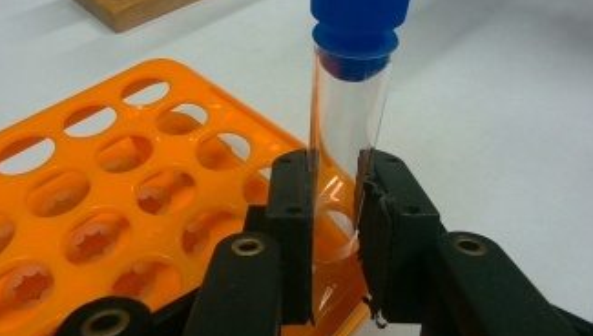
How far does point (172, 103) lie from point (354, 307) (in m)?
0.098

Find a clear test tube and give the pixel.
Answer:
[347, 117]

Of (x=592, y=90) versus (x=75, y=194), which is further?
(x=592, y=90)

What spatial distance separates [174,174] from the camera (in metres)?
0.124

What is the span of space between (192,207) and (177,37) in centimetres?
18.2

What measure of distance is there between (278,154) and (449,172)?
105 mm

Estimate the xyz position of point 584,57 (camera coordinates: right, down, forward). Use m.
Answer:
(0.186, -0.071, 0.254)

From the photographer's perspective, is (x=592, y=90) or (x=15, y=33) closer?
(x=592, y=90)

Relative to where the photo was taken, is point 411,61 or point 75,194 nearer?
point 75,194

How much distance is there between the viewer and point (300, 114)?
21.5 centimetres

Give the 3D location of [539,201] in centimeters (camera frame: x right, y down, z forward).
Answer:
(11.0, 1.5, 17.9)

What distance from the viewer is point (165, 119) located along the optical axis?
143mm

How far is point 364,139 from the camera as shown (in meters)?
0.077

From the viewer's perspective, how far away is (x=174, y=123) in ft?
0.473

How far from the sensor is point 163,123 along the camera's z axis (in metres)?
0.142

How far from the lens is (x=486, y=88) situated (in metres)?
0.231

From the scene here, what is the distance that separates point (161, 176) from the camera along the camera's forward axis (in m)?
0.124

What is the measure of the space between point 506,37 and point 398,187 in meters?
0.237

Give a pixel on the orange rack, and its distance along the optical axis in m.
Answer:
(92, 207), 0.114 m
